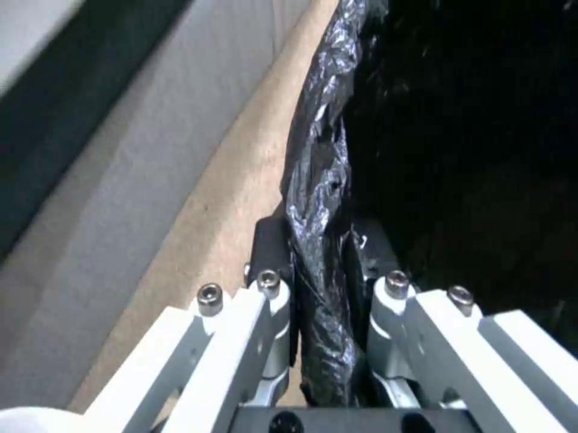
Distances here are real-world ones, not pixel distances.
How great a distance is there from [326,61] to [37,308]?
0.352 meters

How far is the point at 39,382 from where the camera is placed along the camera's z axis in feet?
1.071

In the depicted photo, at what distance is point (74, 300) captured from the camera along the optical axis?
0.333 meters

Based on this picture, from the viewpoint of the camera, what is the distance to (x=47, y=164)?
0.251m

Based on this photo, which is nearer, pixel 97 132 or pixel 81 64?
pixel 81 64

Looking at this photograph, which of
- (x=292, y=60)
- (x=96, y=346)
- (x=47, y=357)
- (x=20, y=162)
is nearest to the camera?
(x=20, y=162)

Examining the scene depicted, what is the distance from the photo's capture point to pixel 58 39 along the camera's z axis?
23.2 centimetres

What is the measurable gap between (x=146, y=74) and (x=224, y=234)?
19.6cm

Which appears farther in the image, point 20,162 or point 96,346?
point 96,346

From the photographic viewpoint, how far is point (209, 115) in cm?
45.0

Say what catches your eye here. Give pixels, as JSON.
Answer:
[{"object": "liner", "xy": [322, 240]}]

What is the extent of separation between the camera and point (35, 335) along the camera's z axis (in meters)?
0.305

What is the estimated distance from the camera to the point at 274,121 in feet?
1.701

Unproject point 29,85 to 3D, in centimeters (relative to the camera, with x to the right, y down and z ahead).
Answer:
(-19.9, -7.5, 22.2)

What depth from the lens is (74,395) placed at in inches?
14.73

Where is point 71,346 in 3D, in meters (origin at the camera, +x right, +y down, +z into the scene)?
(-0.262, 0.119, 0.349)

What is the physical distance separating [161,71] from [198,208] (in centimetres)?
17.4

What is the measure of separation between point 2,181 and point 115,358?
23.2 centimetres
